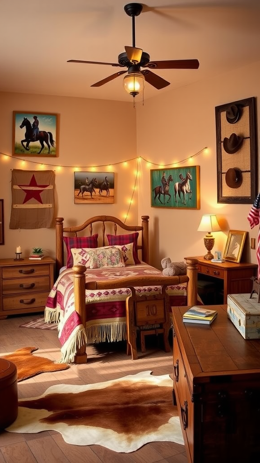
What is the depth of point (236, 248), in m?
4.828
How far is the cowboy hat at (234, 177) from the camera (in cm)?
485.9
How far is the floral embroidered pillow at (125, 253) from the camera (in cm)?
582.8
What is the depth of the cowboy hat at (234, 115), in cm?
481.2
